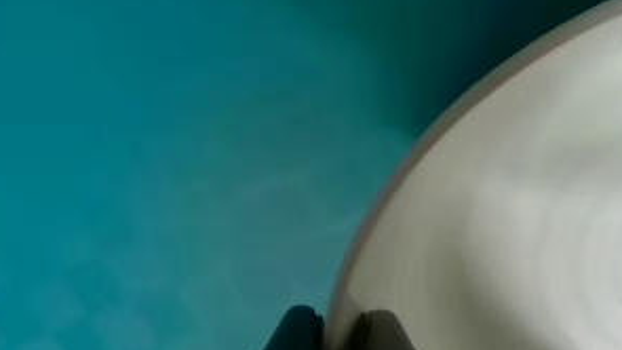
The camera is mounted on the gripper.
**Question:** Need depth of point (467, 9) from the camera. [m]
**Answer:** Its depth is about 0.114 metres.

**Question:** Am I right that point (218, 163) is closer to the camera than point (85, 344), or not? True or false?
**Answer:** True

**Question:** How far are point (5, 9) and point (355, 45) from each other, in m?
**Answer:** Roughly 0.070 metres.

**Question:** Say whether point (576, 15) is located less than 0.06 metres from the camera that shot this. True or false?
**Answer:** False

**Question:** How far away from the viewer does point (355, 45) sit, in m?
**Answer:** 0.120 metres.

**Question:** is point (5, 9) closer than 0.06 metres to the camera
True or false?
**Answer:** False

